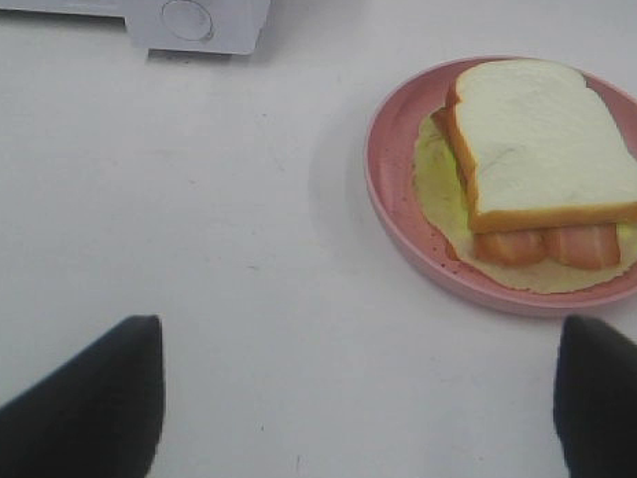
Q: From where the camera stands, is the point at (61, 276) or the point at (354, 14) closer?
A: The point at (61, 276)
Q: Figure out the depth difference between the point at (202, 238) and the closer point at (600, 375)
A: ~33.5 cm
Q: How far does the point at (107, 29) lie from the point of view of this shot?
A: ~55.7 cm
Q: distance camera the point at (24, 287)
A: ~42.0 cm
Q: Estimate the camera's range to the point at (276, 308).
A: ~40.7 cm
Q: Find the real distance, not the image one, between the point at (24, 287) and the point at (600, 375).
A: ~38.2 cm
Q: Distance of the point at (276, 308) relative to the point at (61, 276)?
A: ~13.0 cm
